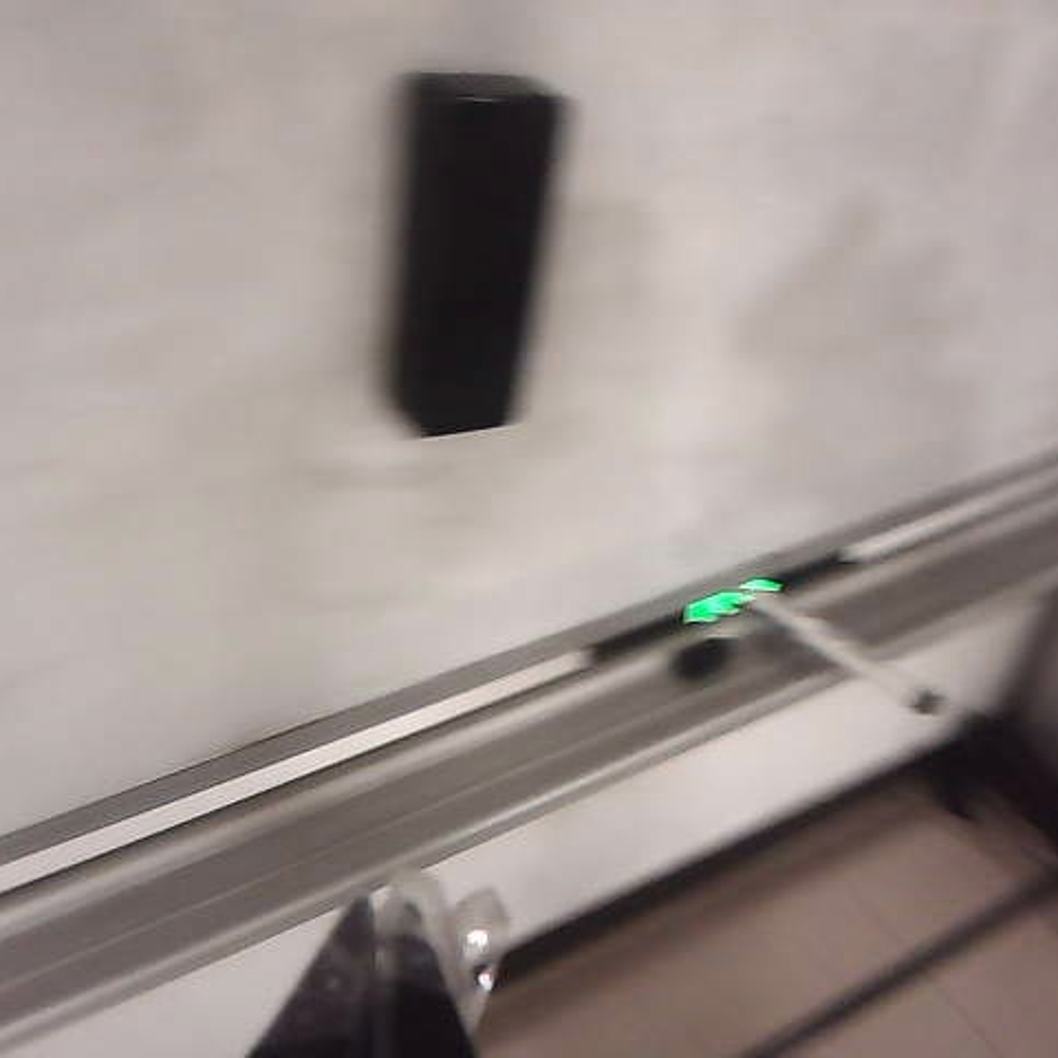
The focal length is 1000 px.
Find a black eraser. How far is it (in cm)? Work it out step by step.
Pixel: (477, 252)
Opposite edges: (394, 250), (542, 259)
Size in pixels = sqrt((542 - 394)^2 + (259 - 250)^2) = 148 px
Real size ≈ 5.3 cm
Depth = focal length * real size / size in pixels = 1000 * 5.3 / 148 = 35.8 cm
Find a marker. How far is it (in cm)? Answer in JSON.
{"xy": [832, 653], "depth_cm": 56.3}
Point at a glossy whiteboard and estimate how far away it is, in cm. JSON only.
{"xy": [84, 331], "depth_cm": 33.0}
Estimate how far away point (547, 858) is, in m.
1.292
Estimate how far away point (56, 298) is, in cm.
31.9
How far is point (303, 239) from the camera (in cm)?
34.4
